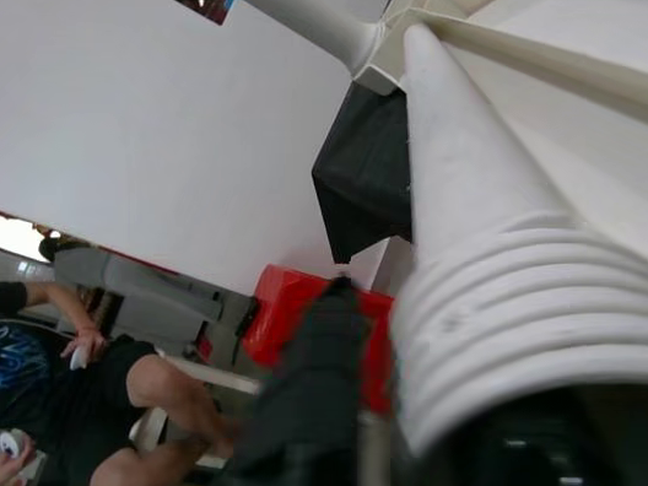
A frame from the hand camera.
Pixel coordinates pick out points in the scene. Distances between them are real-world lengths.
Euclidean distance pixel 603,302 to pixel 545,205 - 0.04 meters
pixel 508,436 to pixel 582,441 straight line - 0.01 meters
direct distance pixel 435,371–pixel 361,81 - 0.42 meters
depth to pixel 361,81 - 0.47 meters
